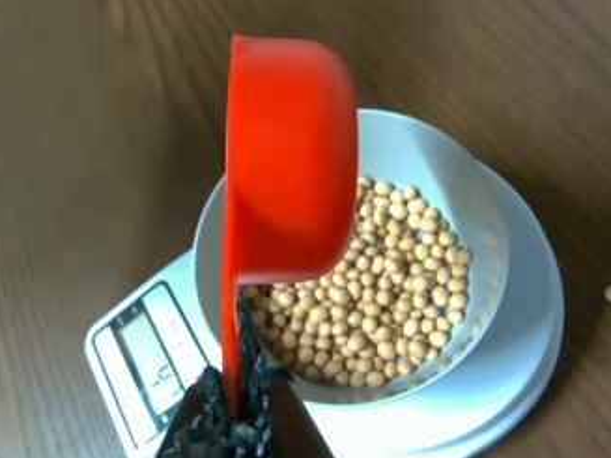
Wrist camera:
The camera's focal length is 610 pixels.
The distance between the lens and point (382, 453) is 25.2 cm.
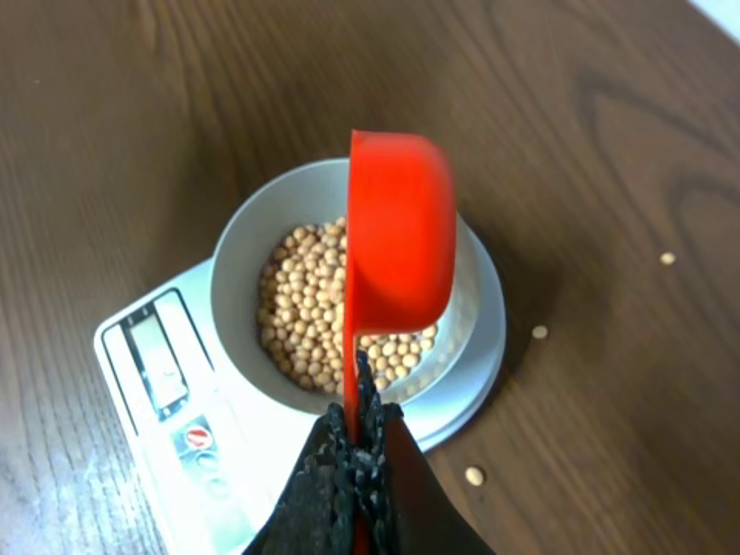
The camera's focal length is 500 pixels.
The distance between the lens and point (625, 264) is 30.3 cm.
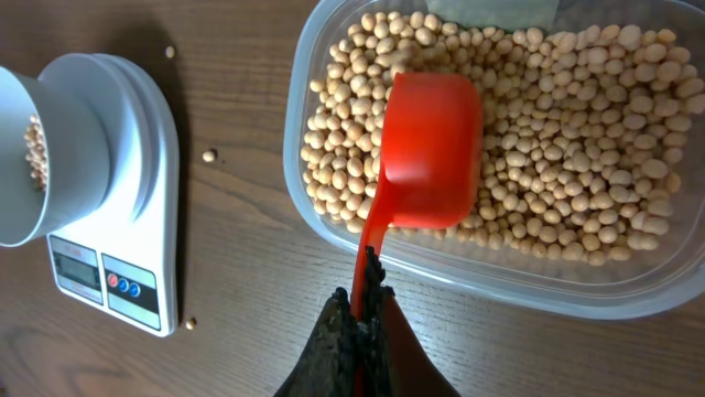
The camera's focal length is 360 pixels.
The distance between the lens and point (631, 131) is 13.3 cm.
